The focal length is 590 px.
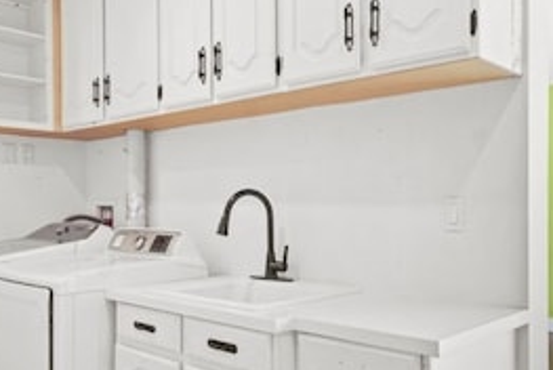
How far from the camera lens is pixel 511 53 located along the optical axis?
1700mm

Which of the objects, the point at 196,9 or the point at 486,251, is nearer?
the point at 486,251

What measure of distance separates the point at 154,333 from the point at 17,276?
680mm

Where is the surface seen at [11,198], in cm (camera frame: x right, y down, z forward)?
(-147, 8, 345)

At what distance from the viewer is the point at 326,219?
7.66ft

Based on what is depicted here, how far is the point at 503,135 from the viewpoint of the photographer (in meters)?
1.80

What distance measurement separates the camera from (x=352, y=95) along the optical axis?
7.01 feet

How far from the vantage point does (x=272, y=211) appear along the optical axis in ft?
8.27

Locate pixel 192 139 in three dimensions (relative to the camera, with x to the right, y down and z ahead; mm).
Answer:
(-402, -218, 2963)

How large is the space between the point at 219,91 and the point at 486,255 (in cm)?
115

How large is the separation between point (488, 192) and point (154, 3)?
5.36ft

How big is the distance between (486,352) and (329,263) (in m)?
0.86

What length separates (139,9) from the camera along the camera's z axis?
2.70 m

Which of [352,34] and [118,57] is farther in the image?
[118,57]

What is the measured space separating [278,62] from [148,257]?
112 centimetres

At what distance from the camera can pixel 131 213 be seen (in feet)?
10.3

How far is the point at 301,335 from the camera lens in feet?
5.37

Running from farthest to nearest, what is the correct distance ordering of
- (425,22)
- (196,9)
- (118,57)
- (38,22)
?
(38,22) → (118,57) → (196,9) → (425,22)

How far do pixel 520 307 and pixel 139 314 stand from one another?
50.6 inches

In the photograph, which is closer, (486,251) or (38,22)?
(486,251)

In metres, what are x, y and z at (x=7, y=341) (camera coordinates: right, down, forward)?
(-1.05, 0.62, 2.41)

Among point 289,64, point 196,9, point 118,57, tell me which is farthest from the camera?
point 118,57

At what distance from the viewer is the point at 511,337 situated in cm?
168
